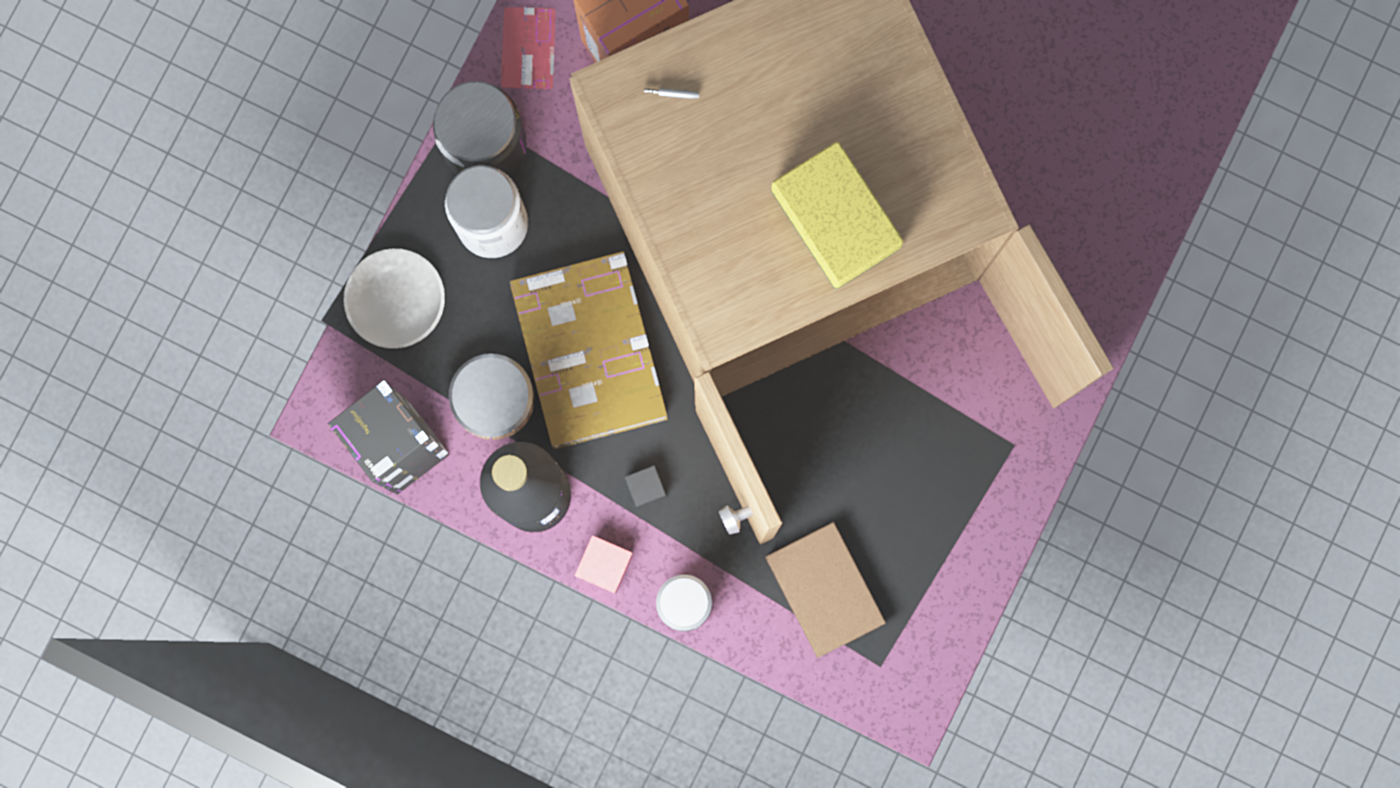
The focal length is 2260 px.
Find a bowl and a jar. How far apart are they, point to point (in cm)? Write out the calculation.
Bowl: at (394, 298), depth ≈ 233.5 cm
Jar: at (479, 128), depth ≈ 225.4 cm
Offset across the image ≈ 19.1 cm
Depth offset = 233.5 − 225.4 = 8.1 cm
Straight-line distance = √(offset across the image² + depth offset²) = √(19.1² + 8.1²) = 20.7 cm
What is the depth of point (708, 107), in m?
2.07
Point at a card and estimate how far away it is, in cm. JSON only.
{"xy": [528, 48], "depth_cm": 236.8}
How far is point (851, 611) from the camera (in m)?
2.27
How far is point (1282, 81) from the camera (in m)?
3.01
